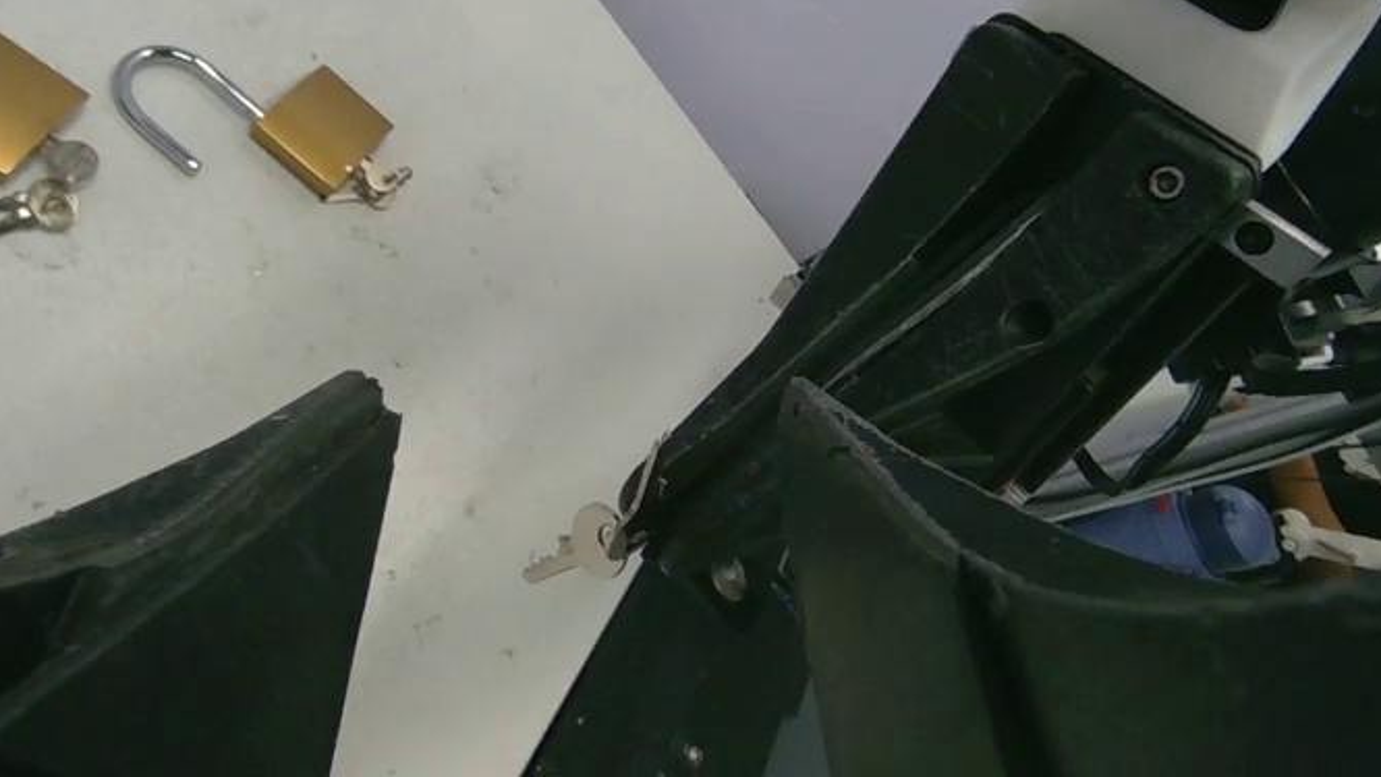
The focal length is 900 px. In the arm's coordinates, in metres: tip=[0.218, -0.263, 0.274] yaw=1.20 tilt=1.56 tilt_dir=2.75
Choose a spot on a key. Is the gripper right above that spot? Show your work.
Key: at (589, 539)
Going straight down, the gripper lands at: (74, 685)
Gap right in the picture ≈ 0.023 m
Gap up in the picture ≈ -0.012 m (measured in the arm's xy plane; from this camera angle, the point appears above the landing spot)
Picture right, in the arm's axes = (cos(yaw), sin(yaw)) = (cos(1.20), sin(1.20)) = (0.362, 0.932)
Picture up, in the arm's axes = (-sin(yaw), cos(yaw)) = (-0.932, 0.362)
Move = gap right × picture right + gap up × picture up = 0.023 × (0.362, 0.932) + (-0.012) × (-0.932, 0.362) = (0.020, 0.017) m
Goal = tip + move = (0.218, -0.263) + (0.020, 0.017) = (0.238, -0.246) m
Distance to move = √(0.020² + 0.017²) = 0.026 m
Lined up (within 0.02 m)? 0.026 ≥ 0.02, so no
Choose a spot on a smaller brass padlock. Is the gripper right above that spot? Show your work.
Smaller brass padlock: at (322, 129)
Going straight down, the gripper lands at: (74, 685)
Gap right in the picture ≈ 0.019 m
Gap up in the picture ≈ 0.272 m
Picture right, in the arm's axes = (cos(yaw), sin(yaw)) = (cos(1.20), sin(1.20)) = (0.362, 0.932)
Picture up, in the arm's axes = (-sin(yaw), cos(yaw)) = (-0.932, 0.362)
Move = gap right × picture right + gap up × picture up = 0.019 × (0.362, 0.932) + 0.272 × (-0.932, 0.362) = (-0.247, 0.116) m
Goal = tip + move = (0.218, -0.263) + (-0.247, 0.116) = (-0.029, -0.147) m
Distance to move = √((-0.247)² + 0.116²) = 0.273 m
Lined up (within 0.02 m)? 0.273 ≥ 0.02, so no
